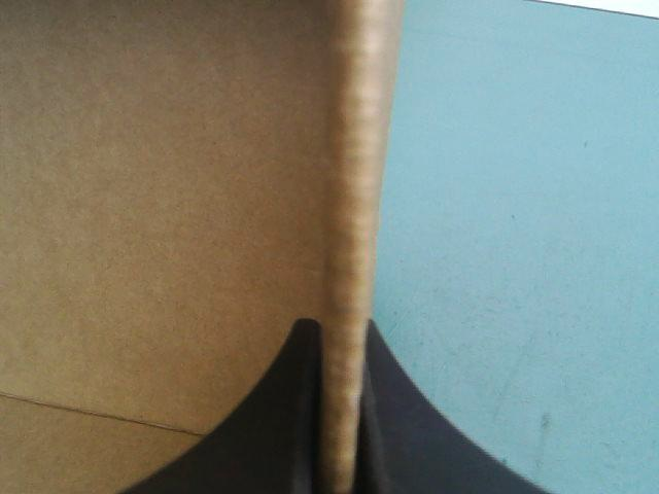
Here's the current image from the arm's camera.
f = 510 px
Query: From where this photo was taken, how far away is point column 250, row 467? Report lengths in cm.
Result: 6.4cm
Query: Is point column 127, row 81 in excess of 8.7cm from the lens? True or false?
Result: True
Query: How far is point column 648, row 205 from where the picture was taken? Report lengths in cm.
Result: 38.2cm
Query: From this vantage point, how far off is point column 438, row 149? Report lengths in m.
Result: 0.410m
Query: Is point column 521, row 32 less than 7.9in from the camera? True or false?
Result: False
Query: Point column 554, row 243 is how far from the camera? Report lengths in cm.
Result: 37.7cm
